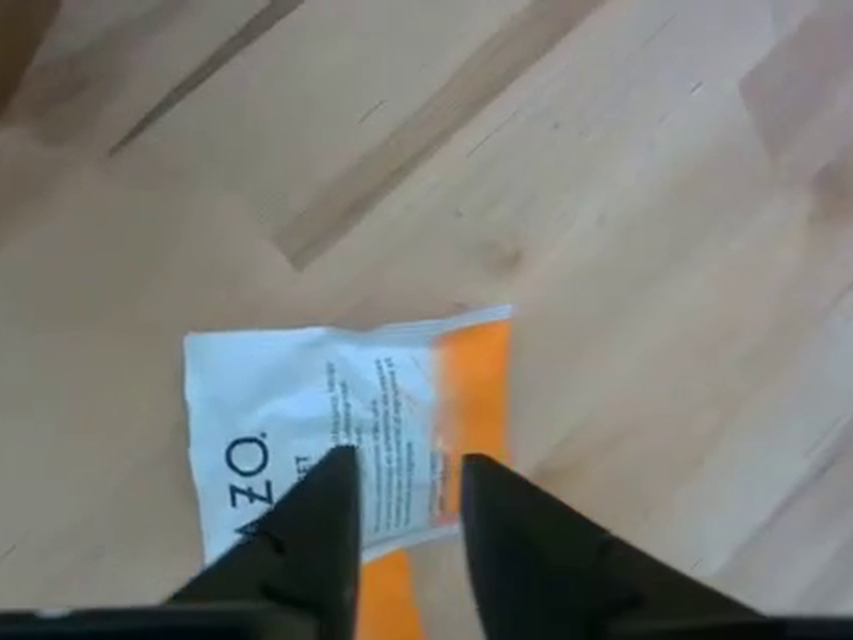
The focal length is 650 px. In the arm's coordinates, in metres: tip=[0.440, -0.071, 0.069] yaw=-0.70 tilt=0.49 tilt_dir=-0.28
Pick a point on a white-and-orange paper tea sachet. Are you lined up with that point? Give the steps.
White-and-orange paper tea sachet: pixel (355, 429)
Spot straight below the gripper: (307, 414)
Error right in the image ≈ 0.012 m
Error up in the image ≈ -0.005 m
Image right, in the arm's axes = (cos(yaw), sin(yaw)) = (cos(-0.70), sin(-0.70)) = (0.765, -0.644)
Image up, in the arm's axes = (-sin(yaw), cos(yaw)) = (0.644, 0.765)
Move = error right · image right + error up · image up = 0.012 · (0.765, -0.644) + (-0.005) · (0.644, 0.765) = (0.006, -0.012) m
Target = tip + move = (0.440, -0.071) + (0.006, -0.012) = (0.446, -0.083) m
Length of the move = √(0.006² + (-0.012)²) = 0.013 m
Lined up (within 0.02 m)? 0.013 < 0.02, so yes
